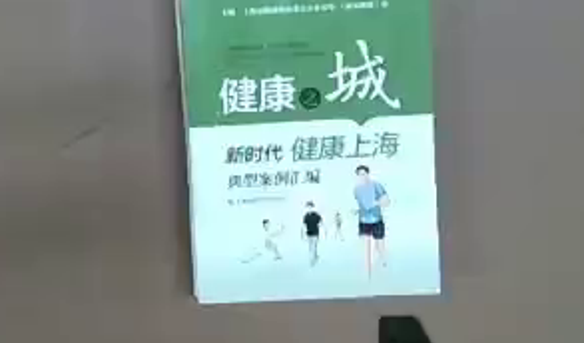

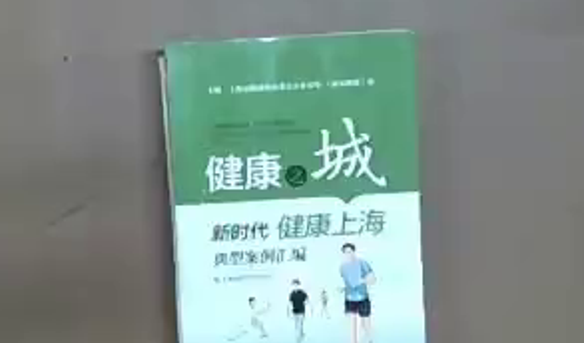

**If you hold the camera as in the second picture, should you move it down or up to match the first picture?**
Down.

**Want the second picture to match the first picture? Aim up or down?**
Down.

